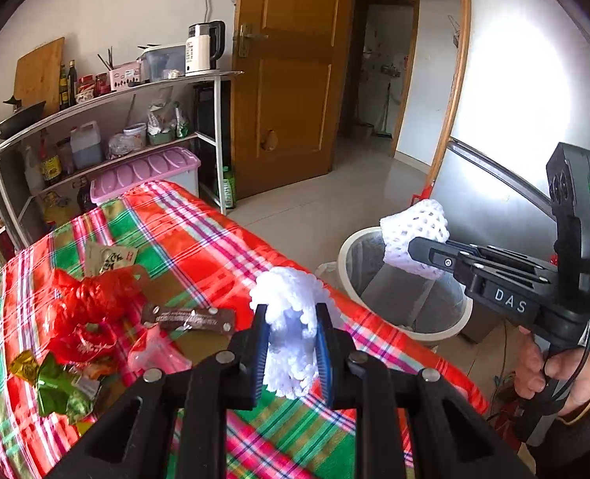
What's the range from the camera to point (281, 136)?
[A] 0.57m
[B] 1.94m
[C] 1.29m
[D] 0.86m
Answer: C
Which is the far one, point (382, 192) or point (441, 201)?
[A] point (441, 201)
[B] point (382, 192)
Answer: B
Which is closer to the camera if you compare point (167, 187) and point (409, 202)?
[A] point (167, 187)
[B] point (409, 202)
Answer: A
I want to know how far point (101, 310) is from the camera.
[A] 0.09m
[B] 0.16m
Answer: B
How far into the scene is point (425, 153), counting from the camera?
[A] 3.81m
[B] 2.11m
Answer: B
